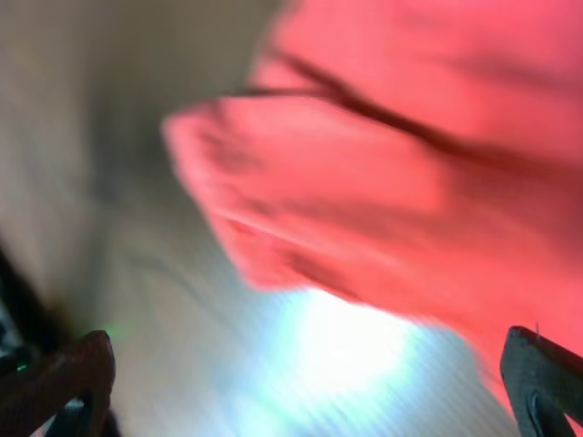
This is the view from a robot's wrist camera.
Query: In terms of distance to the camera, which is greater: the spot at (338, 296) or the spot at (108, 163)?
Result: Of the two, the spot at (338, 296) and the spot at (108, 163), the farther is the spot at (108, 163).
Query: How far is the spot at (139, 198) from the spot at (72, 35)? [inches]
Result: A string stretched from the spot at (139, 198) to the spot at (72, 35) would measure 5.7 inches.
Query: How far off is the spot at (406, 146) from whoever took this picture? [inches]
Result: The estimated depth of the spot at (406, 146) from the camera is 7.2 inches.
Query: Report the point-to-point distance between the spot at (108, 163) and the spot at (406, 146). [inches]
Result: A straight line from the spot at (108, 163) to the spot at (406, 146) would be 9.4 inches long.
